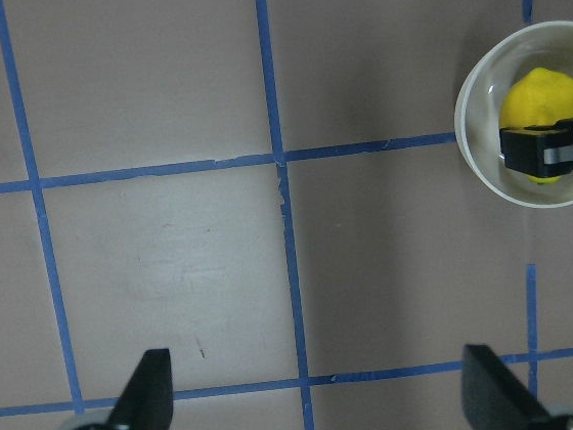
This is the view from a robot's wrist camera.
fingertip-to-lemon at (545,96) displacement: 20.5 centimetres right, 10.4 centimetres up and 24.2 centimetres forward
